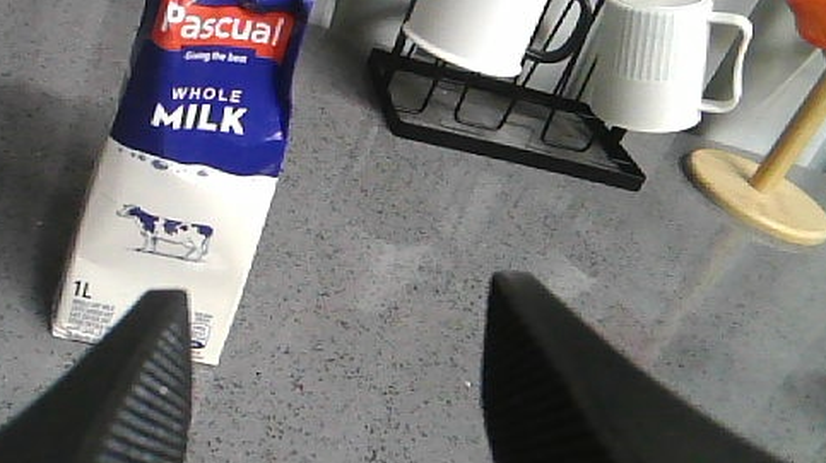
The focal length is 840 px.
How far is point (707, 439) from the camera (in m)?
0.076
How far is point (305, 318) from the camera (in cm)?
43.1
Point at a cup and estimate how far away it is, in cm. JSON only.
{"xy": [654, 24], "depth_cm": 62.5}
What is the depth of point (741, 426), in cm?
47.6
